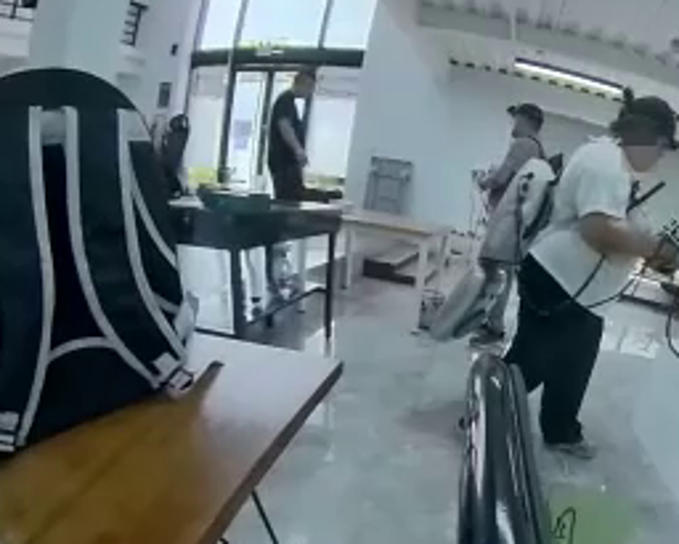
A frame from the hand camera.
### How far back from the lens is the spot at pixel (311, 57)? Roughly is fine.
644 centimetres.

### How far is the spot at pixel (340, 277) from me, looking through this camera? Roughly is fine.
405 centimetres.

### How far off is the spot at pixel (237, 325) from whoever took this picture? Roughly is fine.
184 centimetres.

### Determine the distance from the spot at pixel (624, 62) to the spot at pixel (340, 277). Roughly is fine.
357 centimetres.

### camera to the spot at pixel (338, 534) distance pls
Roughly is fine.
115 centimetres.

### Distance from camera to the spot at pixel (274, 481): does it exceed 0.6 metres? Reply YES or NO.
YES.

